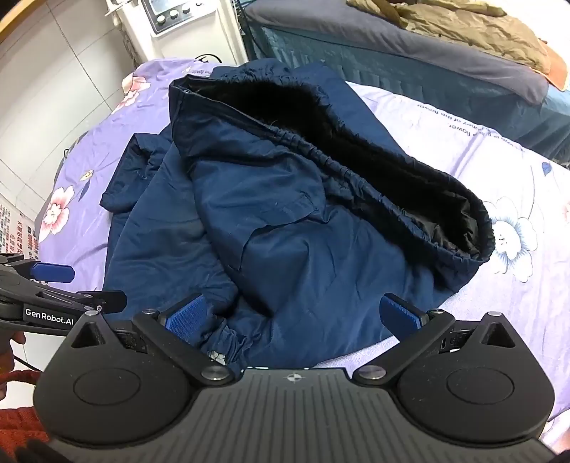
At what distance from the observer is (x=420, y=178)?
0.266 meters

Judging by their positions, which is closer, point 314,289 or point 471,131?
point 314,289

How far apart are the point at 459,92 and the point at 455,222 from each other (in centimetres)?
67.4

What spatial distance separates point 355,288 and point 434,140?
12.92 inches

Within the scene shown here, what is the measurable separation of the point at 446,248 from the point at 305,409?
9.92 inches

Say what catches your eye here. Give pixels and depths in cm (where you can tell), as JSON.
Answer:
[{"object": "sleeve", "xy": [221, 343], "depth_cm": 22.2}, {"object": "crumpled tan cloth", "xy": [473, 28]}, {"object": "grey cover", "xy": [410, 46], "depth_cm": 65.5}]

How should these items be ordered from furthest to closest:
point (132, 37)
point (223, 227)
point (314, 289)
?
1. point (132, 37)
2. point (223, 227)
3. point (314, 289)

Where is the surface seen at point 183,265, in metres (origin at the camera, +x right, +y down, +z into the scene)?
(-0.131, 0.043, 0.297)

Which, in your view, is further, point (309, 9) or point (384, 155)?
point (309, 9)

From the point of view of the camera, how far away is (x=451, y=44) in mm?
555

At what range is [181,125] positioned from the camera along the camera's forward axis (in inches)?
11.29

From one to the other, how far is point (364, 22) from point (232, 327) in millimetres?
1037

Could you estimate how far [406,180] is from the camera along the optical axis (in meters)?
0.276

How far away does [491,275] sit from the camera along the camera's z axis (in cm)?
28.6

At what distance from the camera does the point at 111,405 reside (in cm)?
3.6

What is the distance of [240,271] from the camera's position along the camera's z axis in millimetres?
254

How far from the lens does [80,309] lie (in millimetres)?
123

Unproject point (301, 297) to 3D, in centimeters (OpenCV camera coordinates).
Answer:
(0.7, 5.5, 21.0)
